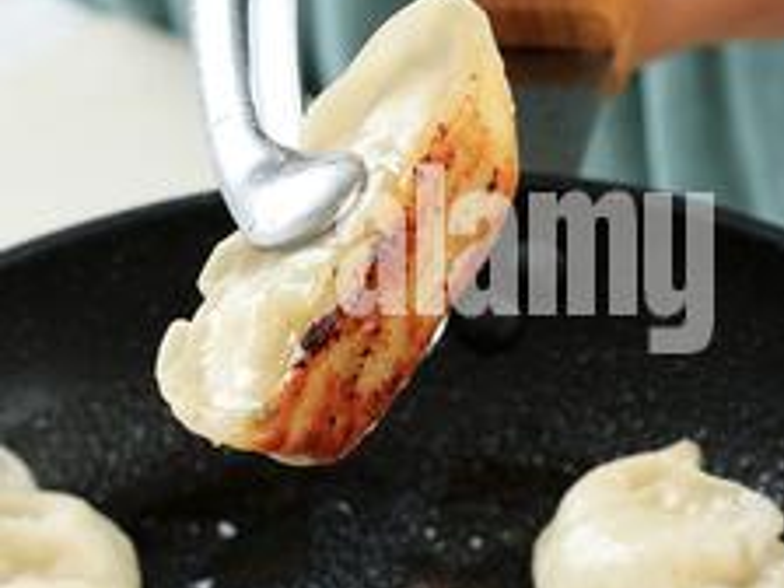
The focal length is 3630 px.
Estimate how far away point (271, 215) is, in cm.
60.6
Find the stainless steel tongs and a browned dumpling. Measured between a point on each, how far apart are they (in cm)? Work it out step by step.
Stainless steel tongs: at (267, 5), depth ≈ 66.4 cm
Browned dumpling: at (320, 292), depth ≈ 60.6 cm
Difference across the image ≈ 5.4 cm
Depth difference = 66.4 - 60.6 = 5.8 cm
Total distance = √(difference across the image² + depth difference²) = √(5.4² + 5.8²) = 7.9 cm
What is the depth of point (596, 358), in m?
0.771
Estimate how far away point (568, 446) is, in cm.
76.5
